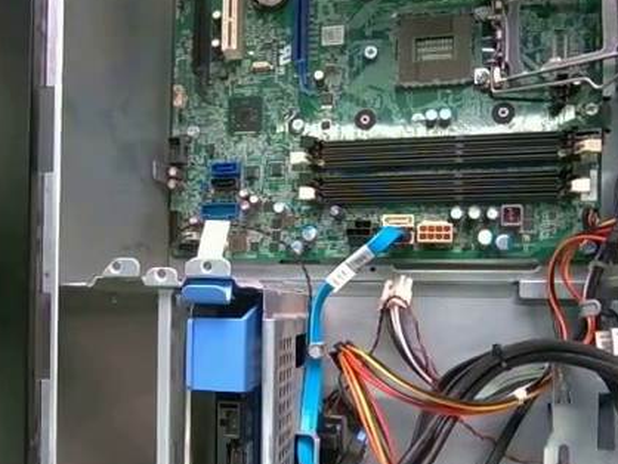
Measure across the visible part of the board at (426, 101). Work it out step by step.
True size: about 24.1 cm
Edge pixels: (173, 101), (602, 101)
Size in pixels = 602 - 173 = 429 px
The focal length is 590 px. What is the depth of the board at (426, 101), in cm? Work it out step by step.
Distance from the camera = focal length * true size / size in pixels = 590 * 24.1 / 429 = 33.1 cm
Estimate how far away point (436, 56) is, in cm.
32.6
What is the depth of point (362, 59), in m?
0.337
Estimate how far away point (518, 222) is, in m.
0.311
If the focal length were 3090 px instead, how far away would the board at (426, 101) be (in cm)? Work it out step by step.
Distance from the camera = focal length * true size / size in pixels = 3090 * 24.1 / 429 = 173.6 cm
